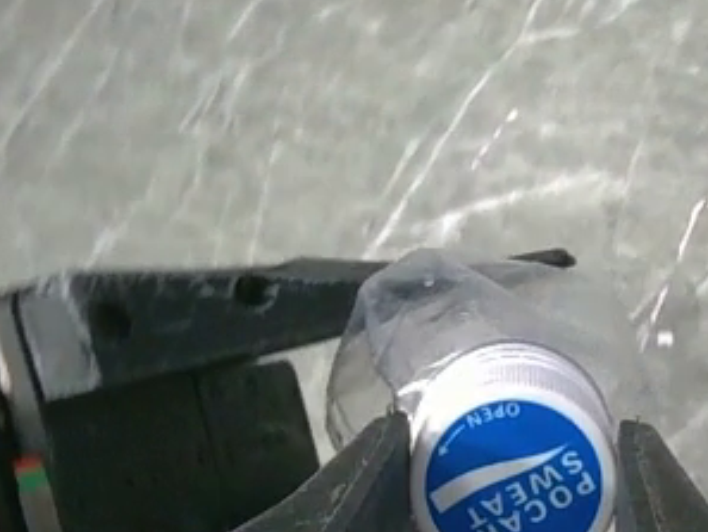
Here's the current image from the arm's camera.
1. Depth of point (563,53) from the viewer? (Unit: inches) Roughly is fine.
19 inches
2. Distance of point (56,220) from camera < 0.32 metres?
no
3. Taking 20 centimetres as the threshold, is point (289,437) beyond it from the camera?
yes
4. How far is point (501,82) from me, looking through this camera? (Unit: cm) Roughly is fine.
49 centimetres
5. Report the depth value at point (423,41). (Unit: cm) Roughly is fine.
52 centimetres
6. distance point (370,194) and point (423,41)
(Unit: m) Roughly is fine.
0.08 metres
